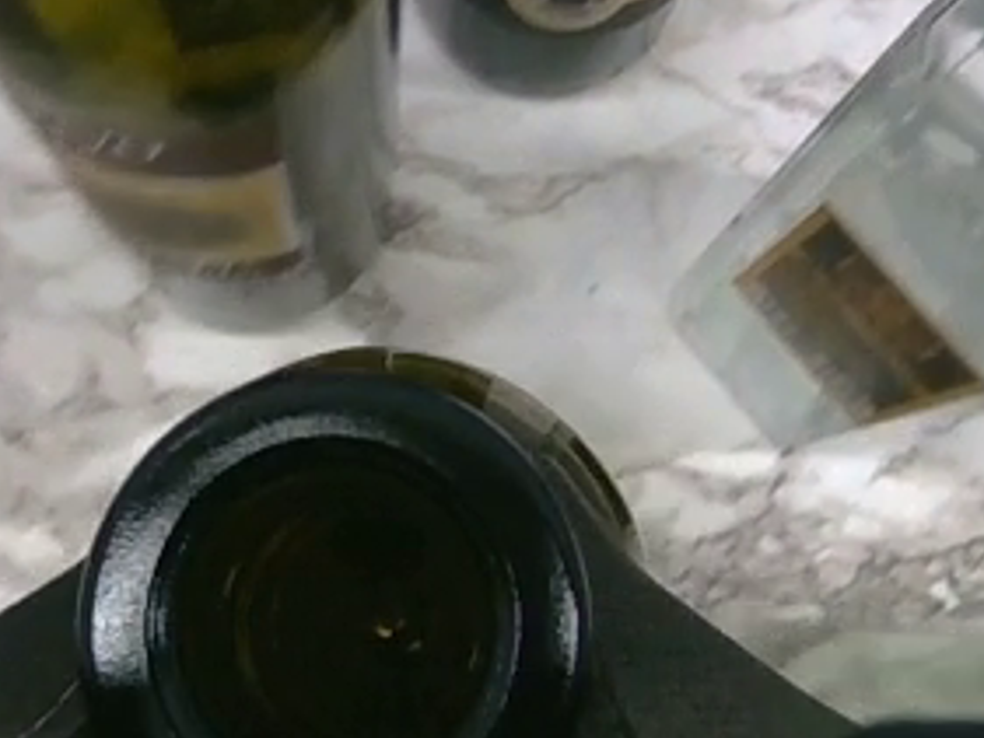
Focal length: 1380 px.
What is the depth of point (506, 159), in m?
0.388
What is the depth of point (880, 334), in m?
0.266
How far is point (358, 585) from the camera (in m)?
0.107
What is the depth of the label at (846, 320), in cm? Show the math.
Actual size ≈ 4.3 cm
Opposite edges: (777, 246), (922, 403)
Size in the image = sqrt((922 - 777)^2 + (403 - 246)^2) = 214 px
Distance from the camera = focal length * actual size / size in the image = 1380 * 4.3 / 214 = 27.7 cm
